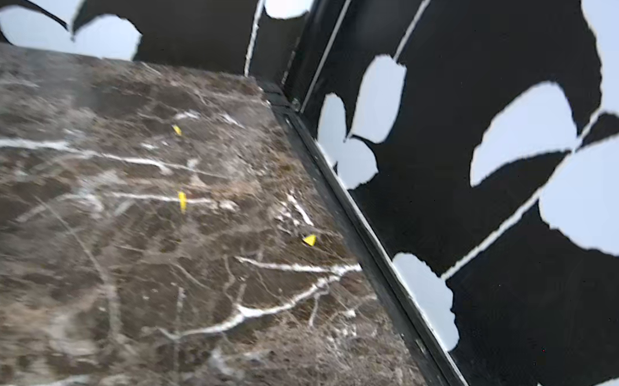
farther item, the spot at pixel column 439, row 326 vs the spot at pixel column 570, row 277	spot at pixel column 439, row 326
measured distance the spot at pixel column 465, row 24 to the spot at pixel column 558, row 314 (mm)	237
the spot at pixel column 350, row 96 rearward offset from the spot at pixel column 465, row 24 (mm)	121
